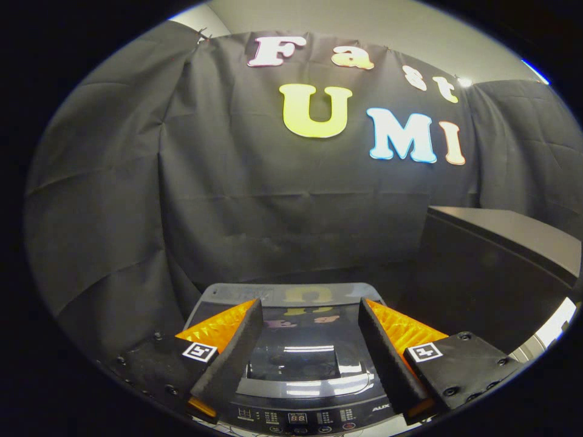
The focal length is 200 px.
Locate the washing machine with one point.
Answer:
(292, 295)

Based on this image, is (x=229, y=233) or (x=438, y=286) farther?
(x=229, y=233)

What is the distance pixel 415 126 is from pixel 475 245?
87.4 centimetres

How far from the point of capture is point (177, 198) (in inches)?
25.40

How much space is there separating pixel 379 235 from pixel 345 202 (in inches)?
9.48

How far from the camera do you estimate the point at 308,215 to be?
2.627ft

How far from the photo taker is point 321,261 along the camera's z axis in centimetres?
83.3

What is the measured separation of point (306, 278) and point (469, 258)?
71.7 centimetres

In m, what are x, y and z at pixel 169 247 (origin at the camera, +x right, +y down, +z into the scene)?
(-0.484, 0.122, 0.671)

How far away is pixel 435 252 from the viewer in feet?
0.89

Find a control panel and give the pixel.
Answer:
[297,418]

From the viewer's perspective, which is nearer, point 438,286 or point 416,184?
point 438,286

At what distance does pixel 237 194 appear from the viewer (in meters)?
0.74

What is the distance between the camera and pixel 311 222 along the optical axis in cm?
80.6

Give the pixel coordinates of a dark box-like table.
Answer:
(504, 260)

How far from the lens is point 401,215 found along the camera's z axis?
81.3 cm

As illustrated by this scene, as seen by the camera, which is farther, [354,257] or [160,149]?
[354,257]

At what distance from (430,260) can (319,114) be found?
75.9 centimetres

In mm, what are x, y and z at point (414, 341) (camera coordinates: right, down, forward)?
(60, 72, 67)

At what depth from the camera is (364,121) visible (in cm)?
74.2
